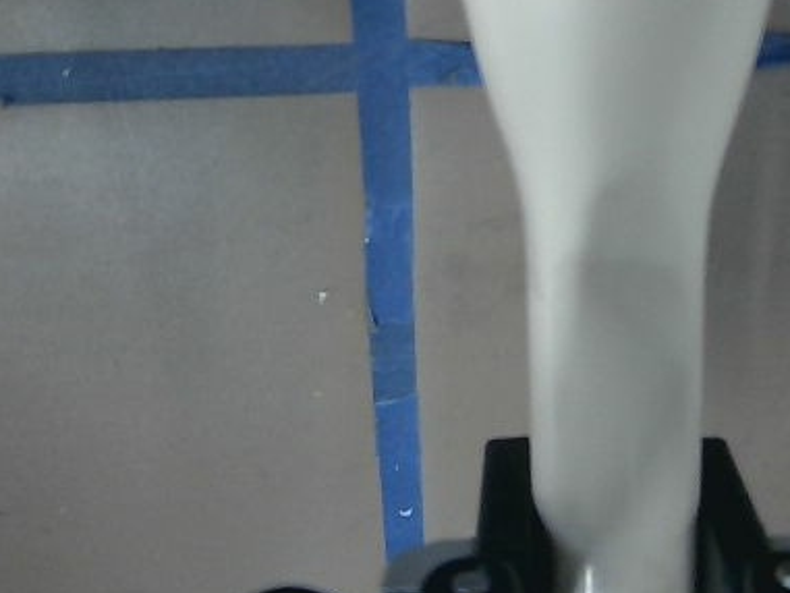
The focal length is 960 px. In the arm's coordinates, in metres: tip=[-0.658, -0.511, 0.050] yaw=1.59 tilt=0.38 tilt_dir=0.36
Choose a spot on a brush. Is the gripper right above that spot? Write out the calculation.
Brush: at (616, 75)
Spot straight below the gripper: (549, 291)
Error right in the image ≈ -0.001 m
Error up in the image ≈ 0.078 m
Image right, in the arm's axes = (cos(yaw), sin(yaw)) = (cos(1.59), sin(1.59)) = (-0.019, 1.000)
Image up, in the arm's axes = (-sin(yaw), cos(yaw)) = (-1.000, -0.019)
Move = error right × image right + error up × image up = -0.001 × (-0.019, 1.000) + 0.078 × (-1.000, -0.019) = (-0.078, -0.002) m
Goal = tip + move = (-0.658, -0.511) + (-0.078, -0.002) = (-0.736, -0.513) m
Distance to move = √((-0.078)² + (-0.002)²) = 0.078 m
Lined up (within 0.02 m)? 0.078 ≥ 0.02, so no
